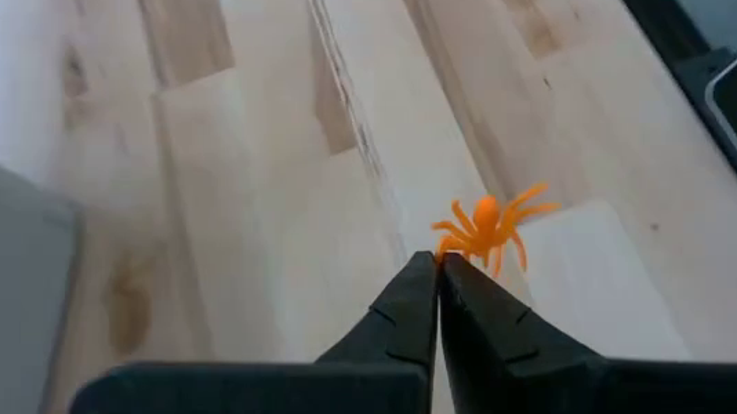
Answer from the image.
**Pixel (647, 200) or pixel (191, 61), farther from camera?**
Pixel (191, 61).

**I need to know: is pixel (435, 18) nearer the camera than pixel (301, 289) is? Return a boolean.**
False

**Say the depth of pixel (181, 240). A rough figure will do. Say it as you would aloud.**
Twenty centimetres.

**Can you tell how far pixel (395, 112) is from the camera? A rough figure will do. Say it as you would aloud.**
Twenty centimetres.

